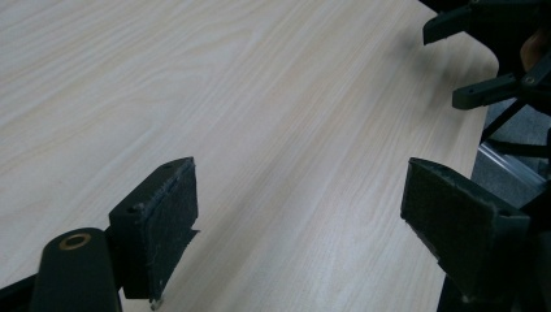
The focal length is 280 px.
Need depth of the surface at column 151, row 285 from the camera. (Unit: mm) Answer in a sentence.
The surface at column 151, row 285 appears at a camera distance of 68 mm.

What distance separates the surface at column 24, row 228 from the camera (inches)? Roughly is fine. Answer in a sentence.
The camera sees the surface at column 24, row 228 at a depth of 6 in.

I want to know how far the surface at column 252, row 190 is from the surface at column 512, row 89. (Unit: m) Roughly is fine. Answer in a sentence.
The distance separating the surface at column 252, row 190 and the surface at column 512, row 89 is roughly 0.21 m.

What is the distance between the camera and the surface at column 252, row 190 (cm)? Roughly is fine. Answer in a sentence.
Along the camera's viewing axis, the surface at column 252, row 190 is 19 cm out.

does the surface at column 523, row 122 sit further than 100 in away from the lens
no

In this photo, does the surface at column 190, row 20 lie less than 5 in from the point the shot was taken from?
no

